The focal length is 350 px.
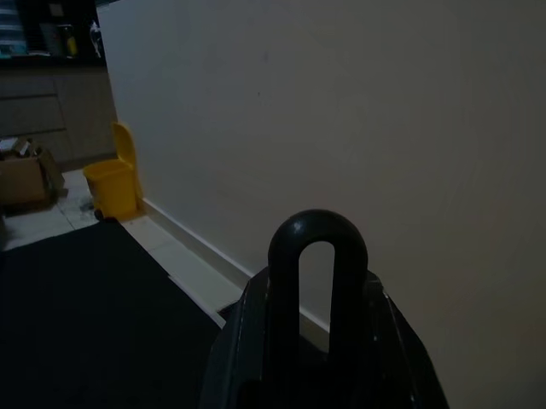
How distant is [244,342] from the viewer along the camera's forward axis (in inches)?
2.75

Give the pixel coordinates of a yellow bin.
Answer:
(113, 184)

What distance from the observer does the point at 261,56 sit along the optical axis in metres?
0.832

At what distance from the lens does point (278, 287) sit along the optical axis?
0.080 metres

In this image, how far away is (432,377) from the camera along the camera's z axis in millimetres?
70

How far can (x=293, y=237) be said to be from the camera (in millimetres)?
79

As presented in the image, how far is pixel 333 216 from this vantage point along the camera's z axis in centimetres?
7.9
